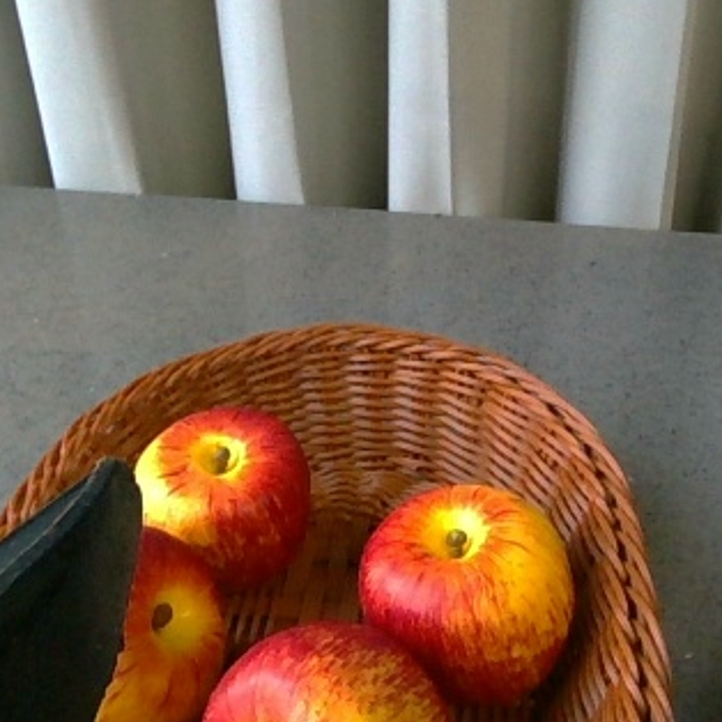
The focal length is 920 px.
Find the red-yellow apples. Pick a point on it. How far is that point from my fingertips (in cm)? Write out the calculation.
Where the fingertips would meet: at (498, 491), depth ~ 10.2 cm
Red-yellow apples: at (470, 585), depth ~ 29.0 cm
Forward = object depth - fingertip depth = 29.0 - 10.2 = 18.8 cm
Right of the fingertips ~ 0.7 cm
Down from the fingertips ~ 6.9 cm
Total distance = sqrt(forward**2 + right**2 + down**2) = sqrt(18.8**2 + 0.7**2 + 6.9**2) = 20.0 cm
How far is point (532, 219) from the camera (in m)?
0.709
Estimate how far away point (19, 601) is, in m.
0.075
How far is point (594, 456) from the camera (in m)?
0.358
